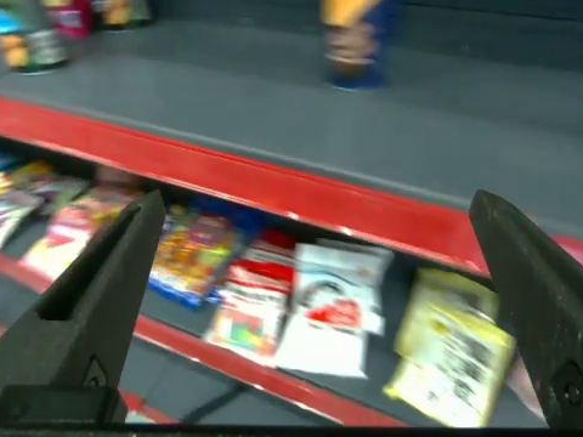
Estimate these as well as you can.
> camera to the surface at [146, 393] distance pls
It's 1028 millimetres away.
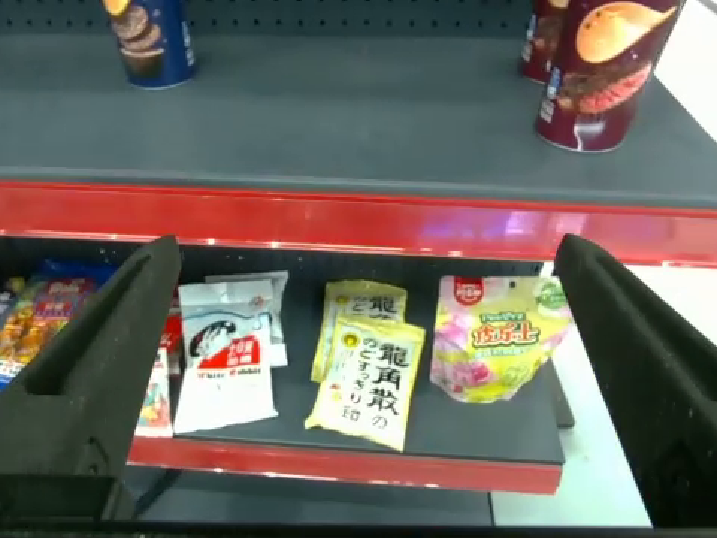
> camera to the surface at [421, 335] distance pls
It's 766 millimetres away.
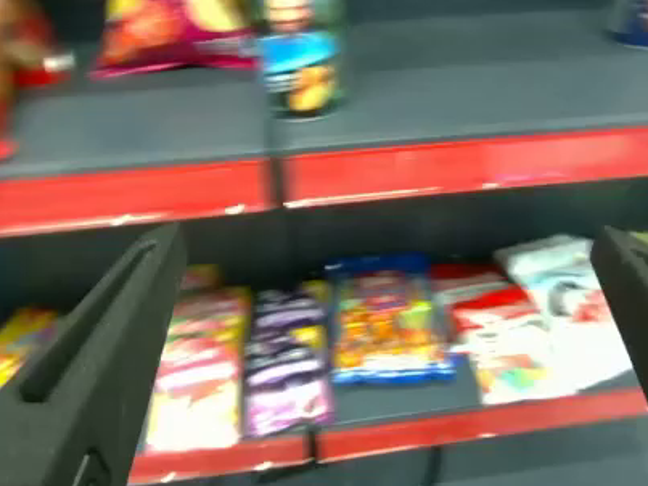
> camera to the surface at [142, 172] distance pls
It's 395 millimetres away.
